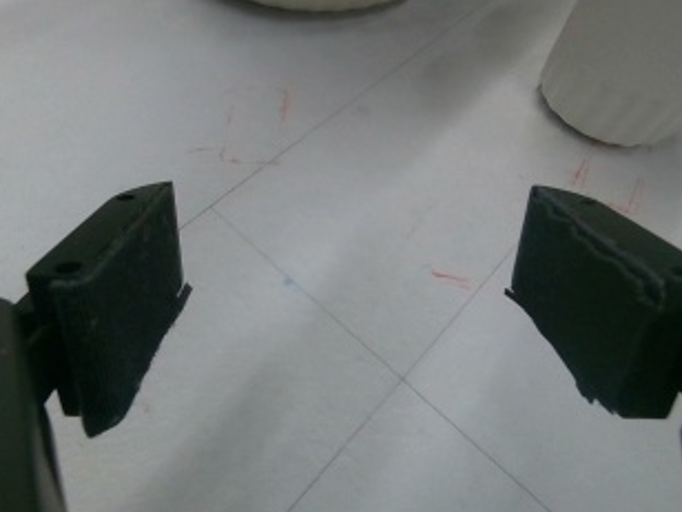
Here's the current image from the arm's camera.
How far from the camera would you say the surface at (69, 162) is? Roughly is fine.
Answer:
roughly 18 cm
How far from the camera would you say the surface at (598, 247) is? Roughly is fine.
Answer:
roughly 8 cm
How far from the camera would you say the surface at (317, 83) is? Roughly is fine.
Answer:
roughly 22 cm
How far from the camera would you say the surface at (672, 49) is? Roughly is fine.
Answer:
roughly 17 cm
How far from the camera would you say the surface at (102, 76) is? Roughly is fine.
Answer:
roughly 21 cm
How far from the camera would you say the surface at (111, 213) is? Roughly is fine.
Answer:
roughly 9 cm
